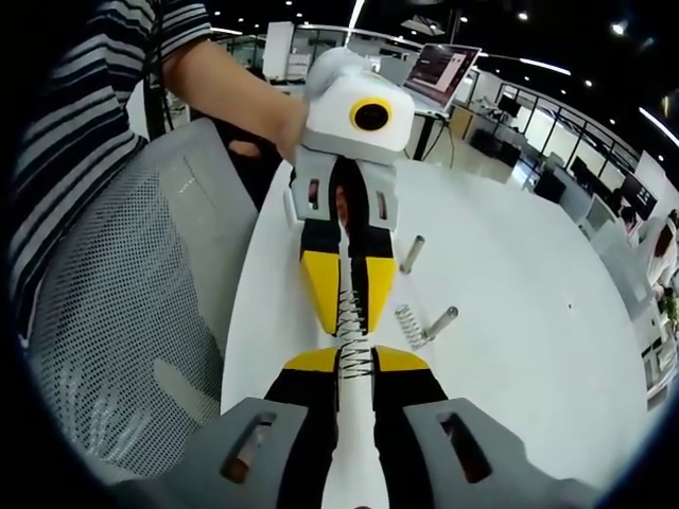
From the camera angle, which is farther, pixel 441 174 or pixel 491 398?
pixel 441 174

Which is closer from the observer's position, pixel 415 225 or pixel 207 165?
pixel 207 165

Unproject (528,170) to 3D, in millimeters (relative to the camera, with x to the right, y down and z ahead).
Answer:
(4000, -1811, 3553)

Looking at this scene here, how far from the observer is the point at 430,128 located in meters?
0.726

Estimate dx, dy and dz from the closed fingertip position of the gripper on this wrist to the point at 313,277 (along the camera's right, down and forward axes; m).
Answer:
(-0.024, -0.047, 0.001)

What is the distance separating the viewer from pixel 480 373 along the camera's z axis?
19.6 centimetres

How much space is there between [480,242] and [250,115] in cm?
41.0

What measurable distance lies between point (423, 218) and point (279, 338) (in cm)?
30.6

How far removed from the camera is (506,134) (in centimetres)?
339.0

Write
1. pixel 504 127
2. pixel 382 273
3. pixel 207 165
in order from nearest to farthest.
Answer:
pixel 382 273 → pixel 207 165 → pixel 504 127

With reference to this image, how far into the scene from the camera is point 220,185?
0.829 feet

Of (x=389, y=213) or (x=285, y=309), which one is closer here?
(x=389, y=213)

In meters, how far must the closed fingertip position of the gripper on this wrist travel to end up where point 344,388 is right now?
0.082

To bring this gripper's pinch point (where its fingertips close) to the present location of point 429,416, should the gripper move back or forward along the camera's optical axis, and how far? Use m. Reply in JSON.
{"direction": "back", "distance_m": 0.078}

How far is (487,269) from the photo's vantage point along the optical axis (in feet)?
1.039

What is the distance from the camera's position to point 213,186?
24.1cm

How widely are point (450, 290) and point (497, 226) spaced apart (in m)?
0.265

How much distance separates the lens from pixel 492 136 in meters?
3.478

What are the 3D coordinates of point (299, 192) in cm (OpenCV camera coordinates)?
(-3.2, -3.9, 14.2)

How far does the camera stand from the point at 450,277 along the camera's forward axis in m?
0.294

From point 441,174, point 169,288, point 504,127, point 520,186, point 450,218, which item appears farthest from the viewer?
point 504,127

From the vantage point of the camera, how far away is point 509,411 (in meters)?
0.158

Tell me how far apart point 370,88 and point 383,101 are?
12 millimetres

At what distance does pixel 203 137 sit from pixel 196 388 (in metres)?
0.290

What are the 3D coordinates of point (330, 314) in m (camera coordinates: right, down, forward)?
(-0.010, 0.035, 0.122)

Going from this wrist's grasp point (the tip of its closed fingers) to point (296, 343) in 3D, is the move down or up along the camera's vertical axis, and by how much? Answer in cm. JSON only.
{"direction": "down", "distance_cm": 2.8}

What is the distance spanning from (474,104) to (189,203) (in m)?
5.636
